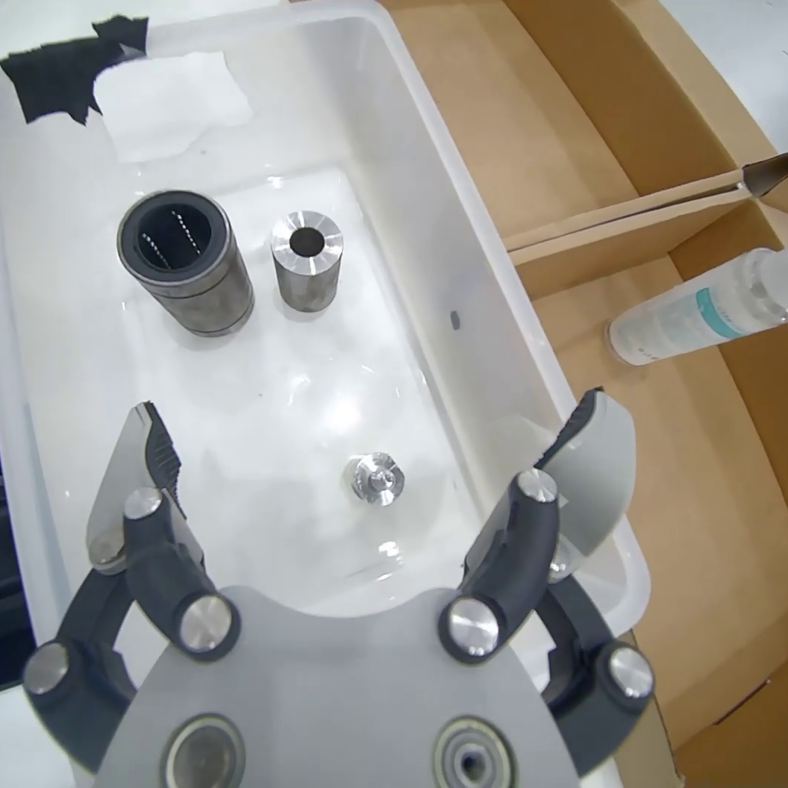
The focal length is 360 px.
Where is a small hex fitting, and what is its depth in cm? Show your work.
Pixel: (377, 478)
Opposite edges: (361, 457), (391, 502)
Apparent span = sqrt((391 - 361)^2 + (502 - 457)^2) = 54 px
Actual span: about 3.1 cm
Distance = focal length * actual span / apparent span = 360 * 3.1 / 54 = 20.7 cm
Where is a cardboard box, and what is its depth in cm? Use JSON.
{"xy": [713, 463], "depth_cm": 23.4}
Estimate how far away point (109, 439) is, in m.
0.204
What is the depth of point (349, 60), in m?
0.186
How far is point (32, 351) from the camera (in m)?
0.140
